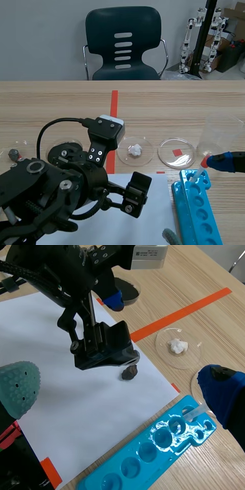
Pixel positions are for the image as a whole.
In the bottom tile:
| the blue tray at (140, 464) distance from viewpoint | 20 cm. |
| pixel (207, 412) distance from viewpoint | 31 cm. |
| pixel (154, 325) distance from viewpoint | 38 cm. |
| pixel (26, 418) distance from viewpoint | 27 cm. |
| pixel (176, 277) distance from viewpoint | 47 cm. |
